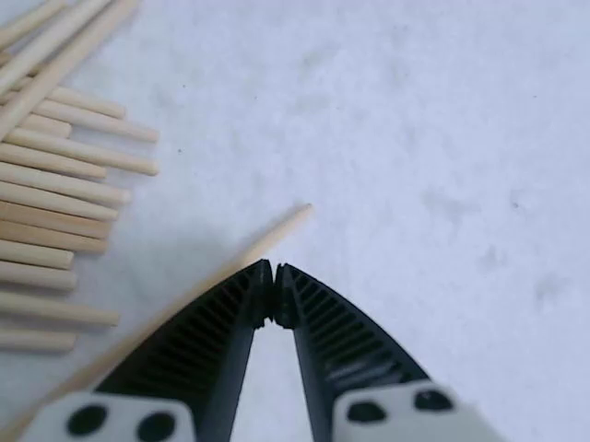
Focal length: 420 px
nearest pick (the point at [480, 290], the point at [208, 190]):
point at [208, 190]
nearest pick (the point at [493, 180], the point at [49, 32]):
point at [49, 32]
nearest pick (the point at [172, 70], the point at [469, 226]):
point at [172, 70]
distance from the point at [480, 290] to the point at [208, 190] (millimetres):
113
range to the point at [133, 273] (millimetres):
132
